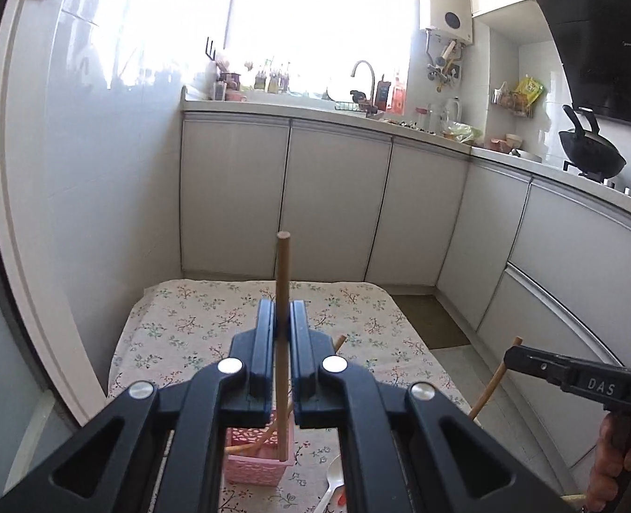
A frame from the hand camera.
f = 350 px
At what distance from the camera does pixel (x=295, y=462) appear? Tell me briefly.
Estimated at 12.3 inches.

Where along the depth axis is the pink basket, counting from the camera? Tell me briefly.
9.5 inches or so.

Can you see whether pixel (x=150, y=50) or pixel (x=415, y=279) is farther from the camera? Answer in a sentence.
Pixel (x=415, y=279) is further away.

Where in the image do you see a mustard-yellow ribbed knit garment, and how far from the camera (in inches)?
This photo doesn't show any mustard-yellow ribbed knit garment.

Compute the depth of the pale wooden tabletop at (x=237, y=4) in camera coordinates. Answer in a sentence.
No pale wooden tabletop in view, so I can't say.

